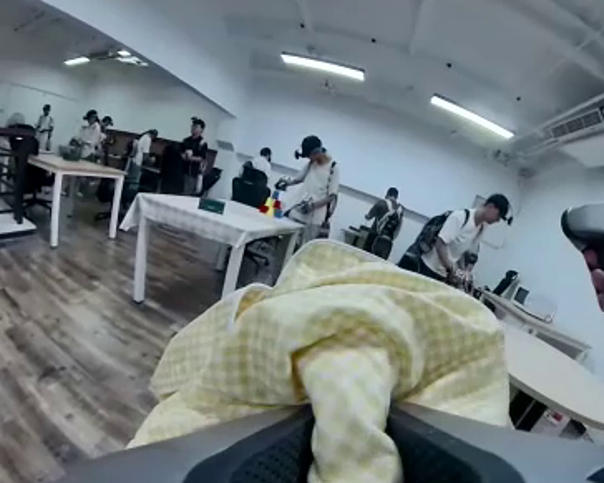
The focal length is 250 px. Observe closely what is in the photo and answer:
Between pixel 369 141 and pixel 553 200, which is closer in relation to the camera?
pixel 553 200

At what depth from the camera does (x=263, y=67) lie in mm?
5311

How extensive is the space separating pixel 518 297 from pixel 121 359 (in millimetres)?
3879

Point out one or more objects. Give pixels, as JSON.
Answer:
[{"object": "cloth", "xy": [332, 342]}]

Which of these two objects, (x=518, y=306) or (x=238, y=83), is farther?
(x=238, y=83)

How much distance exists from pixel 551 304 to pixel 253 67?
6.981 meters

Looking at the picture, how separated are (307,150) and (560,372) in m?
2.639

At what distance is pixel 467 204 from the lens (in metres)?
4.833

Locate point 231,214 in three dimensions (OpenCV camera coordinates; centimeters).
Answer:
(-53.2, -20.5, 192.7)

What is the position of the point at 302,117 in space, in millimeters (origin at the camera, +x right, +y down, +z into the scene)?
(-35, -2792, 5514)

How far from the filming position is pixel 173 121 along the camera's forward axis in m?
5.746

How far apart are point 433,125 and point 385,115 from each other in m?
1.063

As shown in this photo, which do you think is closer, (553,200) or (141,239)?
(141,239)

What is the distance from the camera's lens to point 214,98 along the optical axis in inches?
189.40

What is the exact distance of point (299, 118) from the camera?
18.147 feet

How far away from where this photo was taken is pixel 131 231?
356.6 centimetres

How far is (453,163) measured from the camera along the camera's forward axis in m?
4.817

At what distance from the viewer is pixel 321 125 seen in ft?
17.838
